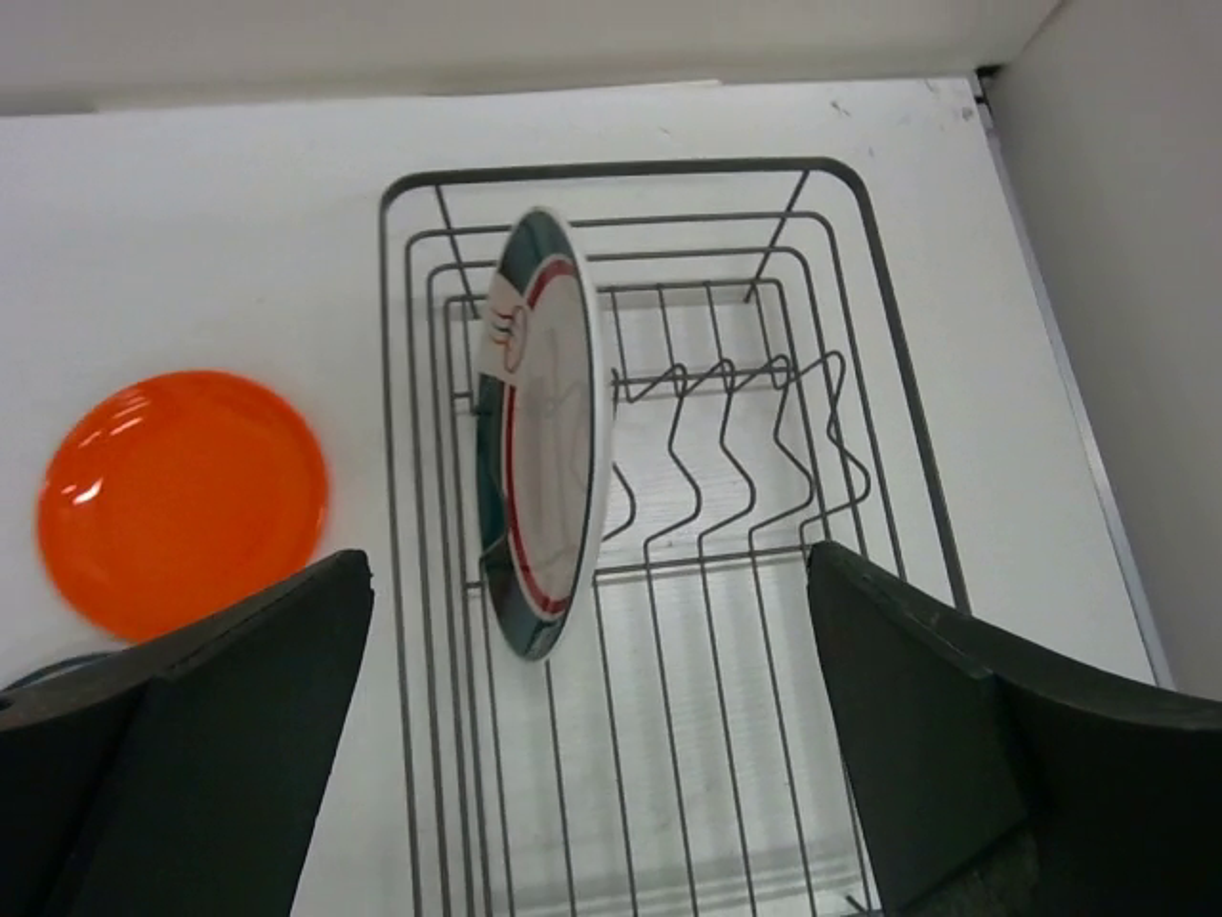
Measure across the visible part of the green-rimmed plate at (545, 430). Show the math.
Real size ~ 18.1 cm
Edge pixels: (545, 209), (545, 656)
Apparent size = 656 - 209 = 447 px
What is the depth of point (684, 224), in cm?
50.3
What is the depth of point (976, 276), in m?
0.519
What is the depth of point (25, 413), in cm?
42.5
